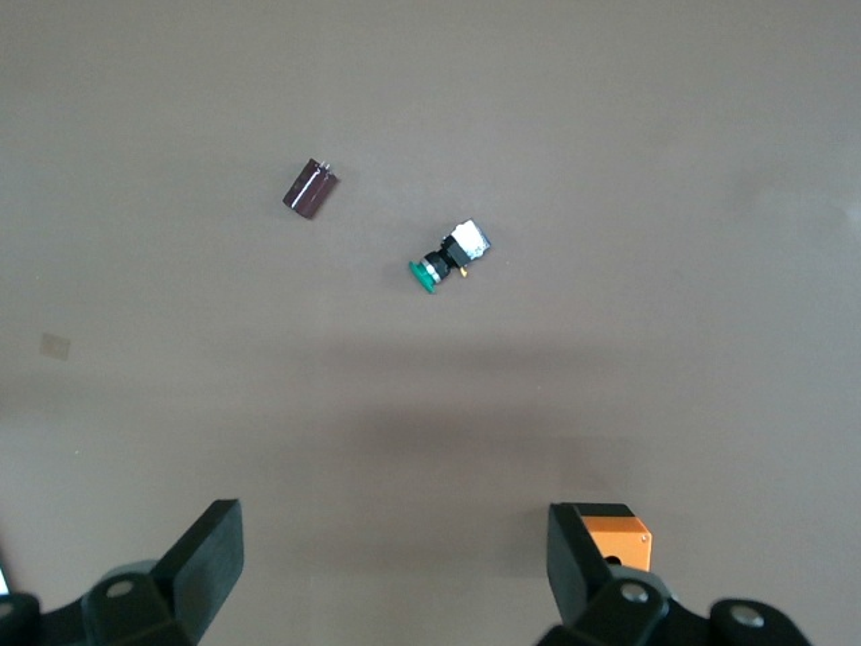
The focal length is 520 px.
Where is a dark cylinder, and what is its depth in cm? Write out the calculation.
Position in the image: (310, 189)
Edges: (295, 211), (327, 166)
Apparent size = √((327 - 295)² + (211 - 166)²) = 55 px
Physical size ≈ 5.3 cm
Depth = focal length · physical size / apparent size = 520 · 5.3 / 55 = 50.1 cm
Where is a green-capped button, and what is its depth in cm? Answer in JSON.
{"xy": [448, 257], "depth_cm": 51.0}
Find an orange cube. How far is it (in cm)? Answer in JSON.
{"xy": [616, 533], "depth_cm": 51.3}
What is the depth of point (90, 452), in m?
0.556
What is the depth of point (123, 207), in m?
0.523
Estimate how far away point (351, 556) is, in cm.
57.4
